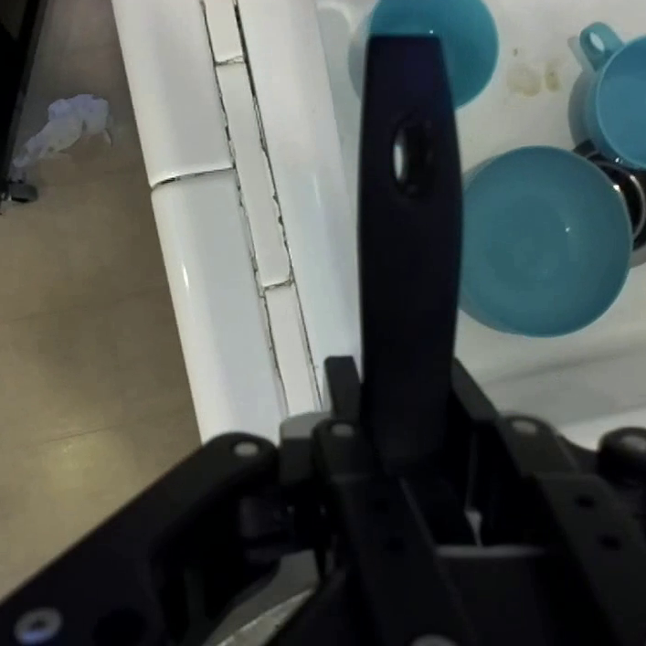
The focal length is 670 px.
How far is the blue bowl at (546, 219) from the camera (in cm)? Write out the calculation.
Real size ≈ 14.6 cm
Edge pixels: (543, 336), (549, 147)
Size in the image = √((549 - 543)² + (336 - 147)²) = 189 px
Distance = focal length · real size / size in the image = 670 · 14.6 / 189 = 51.8 cm
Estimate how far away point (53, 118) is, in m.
1.218
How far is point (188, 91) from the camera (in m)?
0.324
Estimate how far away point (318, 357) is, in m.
0.326
